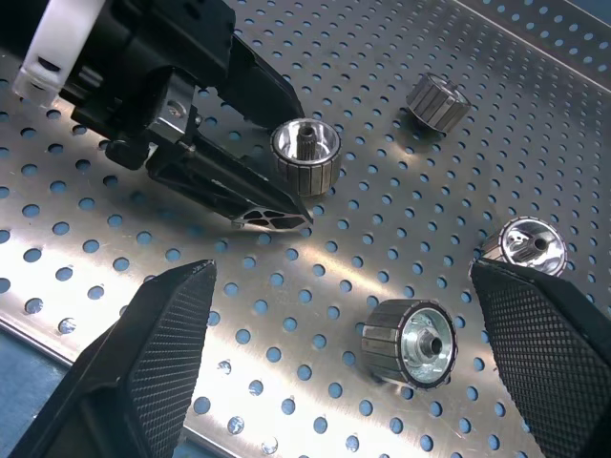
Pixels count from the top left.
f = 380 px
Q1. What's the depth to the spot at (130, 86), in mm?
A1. ~125 millimeters

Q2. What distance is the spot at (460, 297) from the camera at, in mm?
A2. ~213 millimeters

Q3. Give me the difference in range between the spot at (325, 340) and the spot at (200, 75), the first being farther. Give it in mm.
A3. ~49 millimeters

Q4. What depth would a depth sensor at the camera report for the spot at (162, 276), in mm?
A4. ~86 millimeters

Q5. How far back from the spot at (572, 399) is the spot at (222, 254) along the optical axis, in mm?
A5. ~116 millimeters

